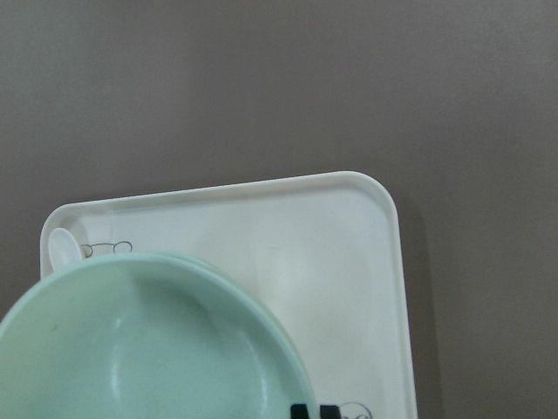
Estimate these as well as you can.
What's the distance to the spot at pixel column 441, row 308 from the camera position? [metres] Estimated at 0.262 metres.
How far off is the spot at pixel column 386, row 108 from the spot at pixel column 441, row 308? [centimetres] It's about 13.9 centimetres.
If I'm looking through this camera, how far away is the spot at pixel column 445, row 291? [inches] About 10.3 inches.
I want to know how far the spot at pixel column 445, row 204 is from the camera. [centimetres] Close to 26.5 centimetres.
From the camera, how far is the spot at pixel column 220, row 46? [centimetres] The depth is 32.4 centimetres.
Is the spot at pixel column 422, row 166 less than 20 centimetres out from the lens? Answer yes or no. no
